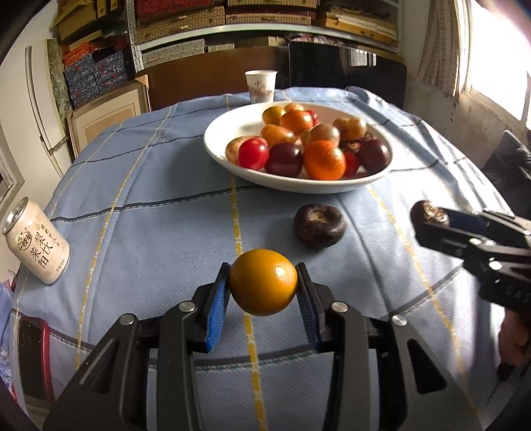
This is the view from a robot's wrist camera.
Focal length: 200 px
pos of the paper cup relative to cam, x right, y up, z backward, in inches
[-0.1, 11.7, -14.6]
